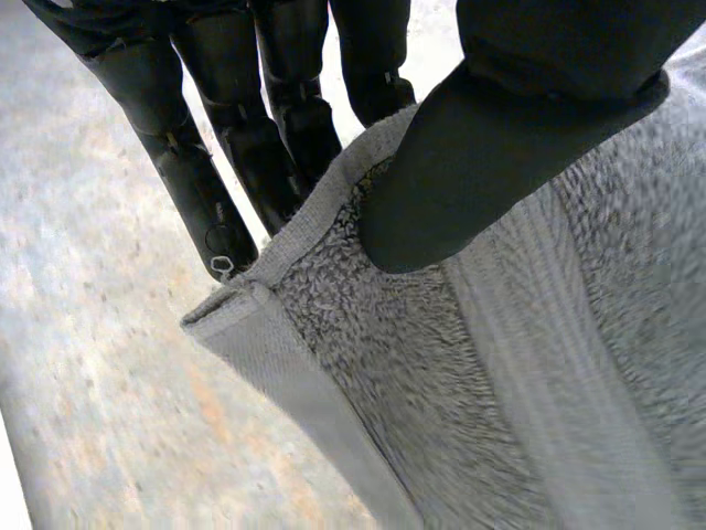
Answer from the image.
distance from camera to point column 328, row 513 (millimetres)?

The camera is 490 millimetres from point column 328, row 513.

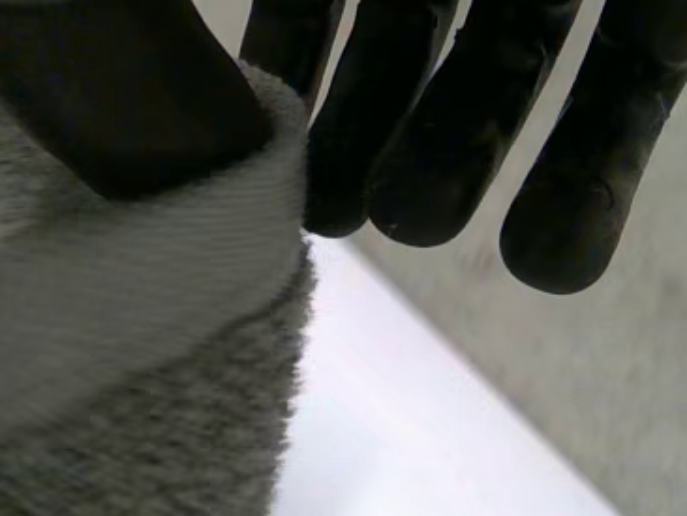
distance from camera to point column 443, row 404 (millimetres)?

The camera is 565 millimetres from point column 443, row 404.

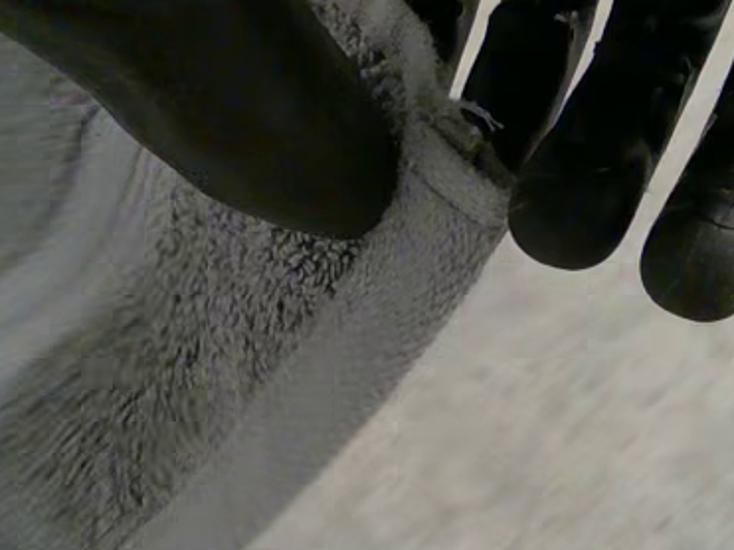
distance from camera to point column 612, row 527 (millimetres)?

The camera is 562 millimetres from point column 612, row 527.

